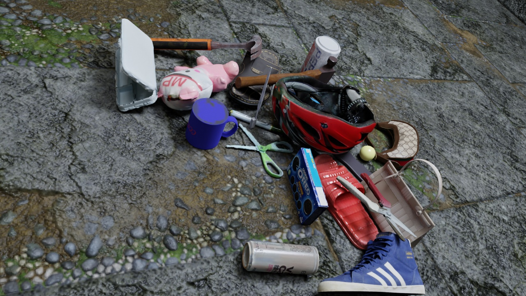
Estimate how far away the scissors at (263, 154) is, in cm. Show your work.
Edges: (227, 144), (280, 177)
Real span parallel to the image plane ≈ 14.9 cm
Span in pixels = sqrt((280 - 227)^2 + (177 - 144)^2) = 62 px
Focal length ≈ 380 px
Distance = focal length * real span / span in pixels = 380 * 14.9 / 62 = 91.3 cm
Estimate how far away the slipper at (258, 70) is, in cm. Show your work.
Edges: (269, 49), (245, 104)
Real span parallel to the image plane ≈ 16.2 cm
Span in pixels = sqrt((269 - 245)^2 + (104 - 49)^2) = 60 px
Distance = focal length * real span / span in pixels = 380 * 16.2 / 60 = 102.6 cm
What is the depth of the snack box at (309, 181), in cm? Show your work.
Edges: (298, 151), (316, 218)
Real span parallel to the image plane ≈ 15.1 cm
Span in pixels = sqrt((316 - 298)^2 + (218 - 151)^2) = 69 px
Distance = focal length * real span / span in pixels = 380 * 15.1 / 69 = 83.2 cm
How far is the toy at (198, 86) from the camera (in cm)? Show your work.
Edges: (163, 102), (233, 61)
Real span parallel to the image plane ≈ 19.5 cm
Span in pixels = sqrt((233 - 163)^2 + (102 - 61)^2) = 81 px
Distance = focal length * real span / span in pixels = 380 * 19.5 / 81 = 91.5 cm
